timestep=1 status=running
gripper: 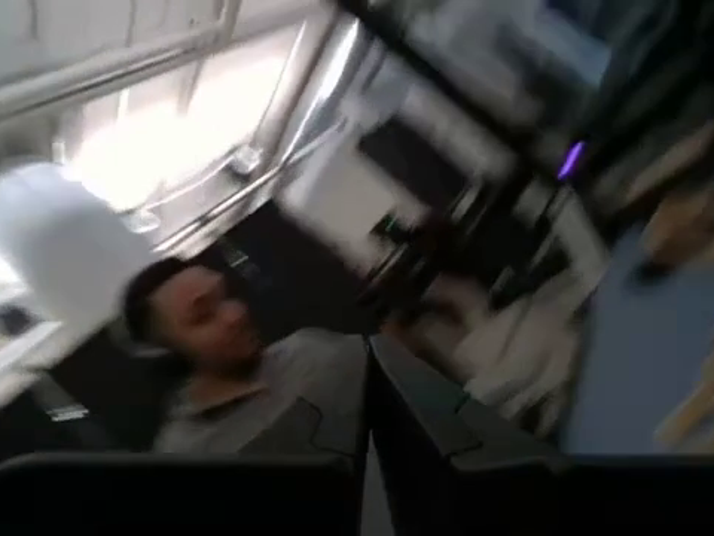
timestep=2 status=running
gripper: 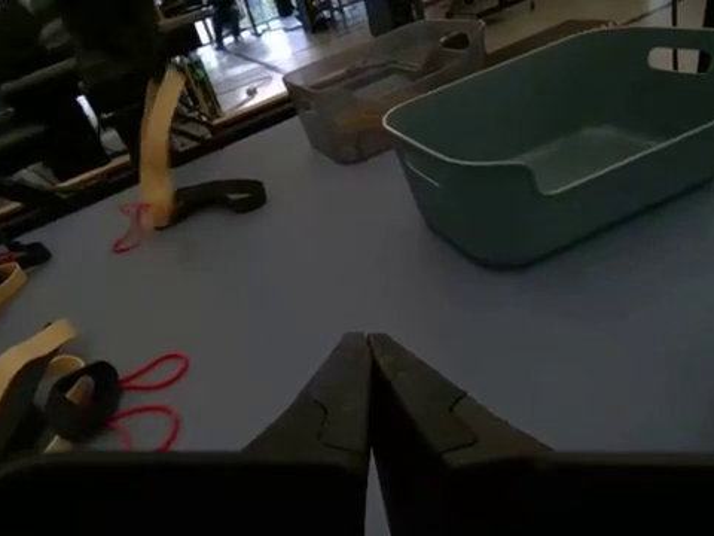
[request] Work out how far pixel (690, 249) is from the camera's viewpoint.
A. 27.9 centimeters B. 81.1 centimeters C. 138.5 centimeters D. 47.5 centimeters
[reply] A
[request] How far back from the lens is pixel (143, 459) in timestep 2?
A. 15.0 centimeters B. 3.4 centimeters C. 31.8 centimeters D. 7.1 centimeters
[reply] B
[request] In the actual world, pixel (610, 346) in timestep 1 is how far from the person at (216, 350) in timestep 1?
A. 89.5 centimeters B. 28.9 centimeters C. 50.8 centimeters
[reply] C
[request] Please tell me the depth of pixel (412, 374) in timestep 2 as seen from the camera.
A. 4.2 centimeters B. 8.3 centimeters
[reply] B
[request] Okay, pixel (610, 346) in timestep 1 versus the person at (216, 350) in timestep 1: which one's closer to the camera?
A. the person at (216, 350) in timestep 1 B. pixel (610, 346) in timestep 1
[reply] B
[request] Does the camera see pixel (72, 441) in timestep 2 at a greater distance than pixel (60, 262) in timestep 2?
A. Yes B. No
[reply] B
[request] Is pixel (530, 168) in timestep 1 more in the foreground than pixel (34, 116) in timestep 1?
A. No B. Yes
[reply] B
